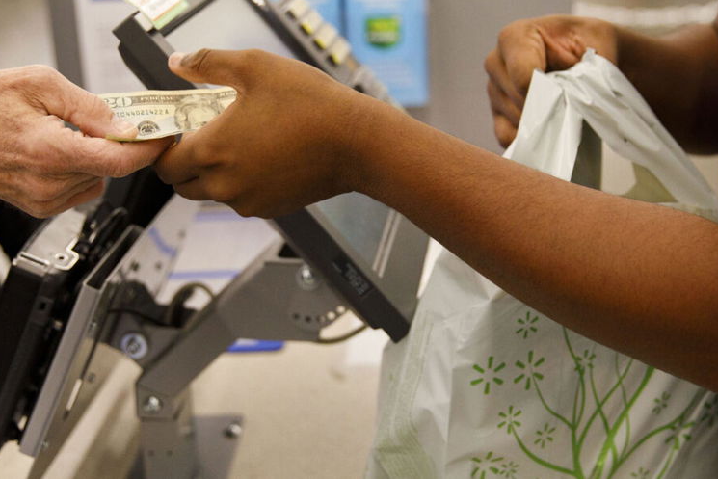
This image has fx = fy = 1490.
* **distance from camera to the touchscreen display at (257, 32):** 4.5 feet
